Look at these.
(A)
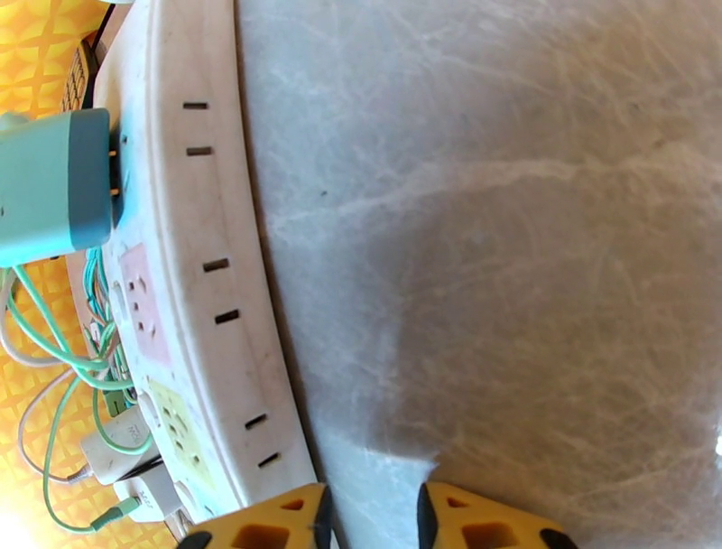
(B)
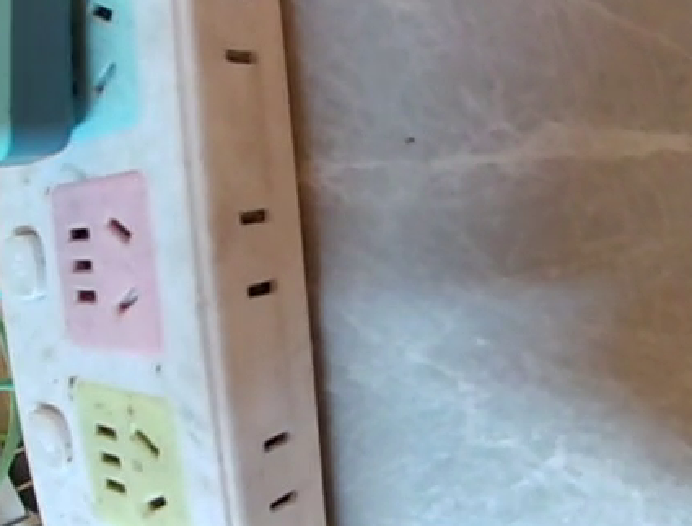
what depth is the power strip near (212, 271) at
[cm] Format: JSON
{"value_cm": 11.7}
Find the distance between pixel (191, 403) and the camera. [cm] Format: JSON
{"value_cm": 12.2}
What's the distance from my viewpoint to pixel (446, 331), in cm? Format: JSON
{"value_cm": 12.6}
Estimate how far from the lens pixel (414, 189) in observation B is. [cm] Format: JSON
{"value_cm": 12.5}
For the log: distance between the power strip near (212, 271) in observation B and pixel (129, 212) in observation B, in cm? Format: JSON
{"value_cm": 2.1}
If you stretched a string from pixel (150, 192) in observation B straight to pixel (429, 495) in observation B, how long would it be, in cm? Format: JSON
{"value_cm": 8.0}
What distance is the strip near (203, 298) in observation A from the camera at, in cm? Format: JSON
{"value_cm": 8.5}
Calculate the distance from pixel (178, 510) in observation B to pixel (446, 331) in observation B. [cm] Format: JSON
{"value_cm": 6.4}
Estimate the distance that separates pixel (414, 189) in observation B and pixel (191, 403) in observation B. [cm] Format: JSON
{"value_cm": 5.6}
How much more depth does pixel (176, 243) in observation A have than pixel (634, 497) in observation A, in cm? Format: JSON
{"value_cm": 2.3}
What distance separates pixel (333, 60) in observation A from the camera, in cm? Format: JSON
{"value_cm": 7.3}
